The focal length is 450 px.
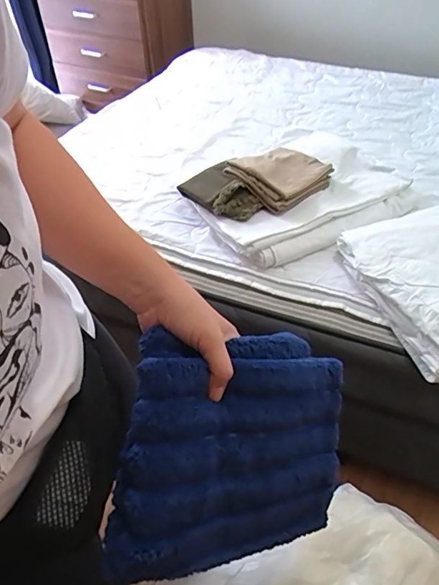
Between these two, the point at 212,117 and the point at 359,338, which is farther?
the point at 212,117

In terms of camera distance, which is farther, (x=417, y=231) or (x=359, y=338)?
(x=417, y=231)

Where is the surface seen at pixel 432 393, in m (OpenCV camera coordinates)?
(0.404, 0.191, 0.867)

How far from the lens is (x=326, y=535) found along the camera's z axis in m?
0.58

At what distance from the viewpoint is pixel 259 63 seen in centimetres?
190.0

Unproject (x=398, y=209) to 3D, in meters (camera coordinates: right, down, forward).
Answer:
(0.434, -0.201, 1.104)

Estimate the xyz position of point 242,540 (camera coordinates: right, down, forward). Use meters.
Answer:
(0.020, 0.213, 0.392)

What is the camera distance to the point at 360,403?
3.166 ft

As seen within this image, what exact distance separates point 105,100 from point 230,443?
2.33m

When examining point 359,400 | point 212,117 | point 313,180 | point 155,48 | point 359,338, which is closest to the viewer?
point 359,338

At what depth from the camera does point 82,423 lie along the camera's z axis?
17.91 inches

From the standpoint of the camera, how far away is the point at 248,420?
0.38 meters

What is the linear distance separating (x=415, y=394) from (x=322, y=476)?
0.52 meters

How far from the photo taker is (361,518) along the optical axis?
1.959 feet

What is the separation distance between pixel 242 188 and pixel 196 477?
787 millimetres

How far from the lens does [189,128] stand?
1.56 meters

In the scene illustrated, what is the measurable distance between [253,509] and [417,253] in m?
0.69

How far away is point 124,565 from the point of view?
32.0 centimetres

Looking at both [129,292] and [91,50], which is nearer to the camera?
[129,292]

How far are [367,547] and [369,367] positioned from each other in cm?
38.6

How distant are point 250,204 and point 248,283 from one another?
19.3 cm

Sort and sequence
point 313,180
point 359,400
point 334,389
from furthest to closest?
point 313,180 > point 359,400 > point 334,389

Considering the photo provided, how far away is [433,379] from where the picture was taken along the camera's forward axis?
797 mm
